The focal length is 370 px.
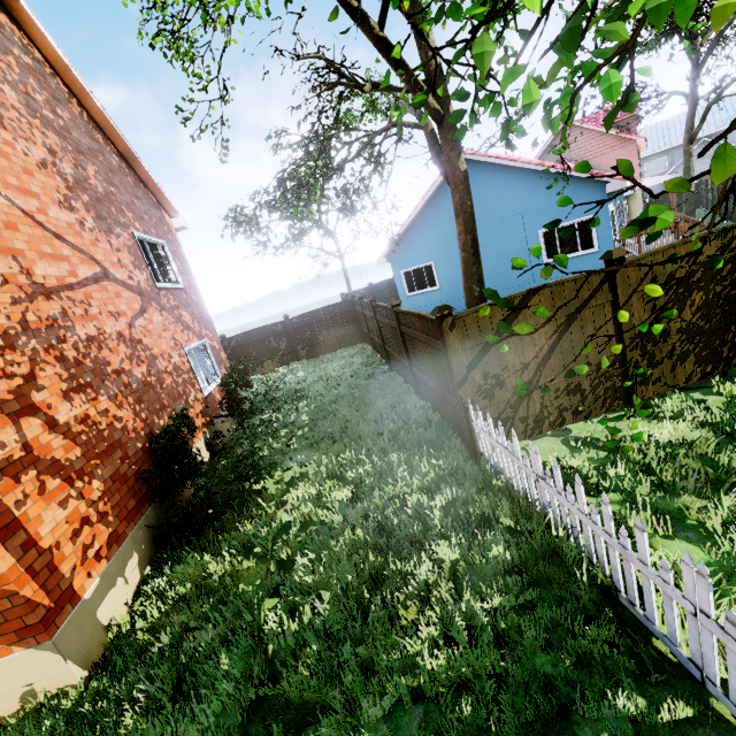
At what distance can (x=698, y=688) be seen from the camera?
8.38ft

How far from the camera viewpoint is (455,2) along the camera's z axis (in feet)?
7.96

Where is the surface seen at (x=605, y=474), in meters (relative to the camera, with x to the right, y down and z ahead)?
(3.09, 1.39, 4.79)

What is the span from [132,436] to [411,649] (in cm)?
547

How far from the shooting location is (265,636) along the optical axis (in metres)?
3.90

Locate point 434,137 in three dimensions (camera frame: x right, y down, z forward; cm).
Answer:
(154, -537, 858)

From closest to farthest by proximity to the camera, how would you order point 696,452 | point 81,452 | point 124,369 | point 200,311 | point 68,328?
point 696,452
point 81,452
point 68,328
point 124,369
point 200,311

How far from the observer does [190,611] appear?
184 inches

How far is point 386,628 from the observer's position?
11.9ft

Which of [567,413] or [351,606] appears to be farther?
[567,413]

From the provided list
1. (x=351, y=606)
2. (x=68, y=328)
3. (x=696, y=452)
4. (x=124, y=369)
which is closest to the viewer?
(x=351, y=606)

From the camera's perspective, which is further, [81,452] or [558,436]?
[558,436]

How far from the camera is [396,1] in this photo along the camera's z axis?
118 inches

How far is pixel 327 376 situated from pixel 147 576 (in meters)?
8.84

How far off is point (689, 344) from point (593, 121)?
29880 millimetres

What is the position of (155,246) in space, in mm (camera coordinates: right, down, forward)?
(-6004, -3433, 10414)

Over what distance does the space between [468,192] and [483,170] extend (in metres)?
9.20

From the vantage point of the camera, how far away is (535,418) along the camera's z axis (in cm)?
605

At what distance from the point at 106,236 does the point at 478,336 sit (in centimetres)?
767

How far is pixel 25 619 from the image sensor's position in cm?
369

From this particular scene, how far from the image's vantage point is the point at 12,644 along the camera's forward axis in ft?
12.2

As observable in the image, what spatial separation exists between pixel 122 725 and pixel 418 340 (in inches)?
256
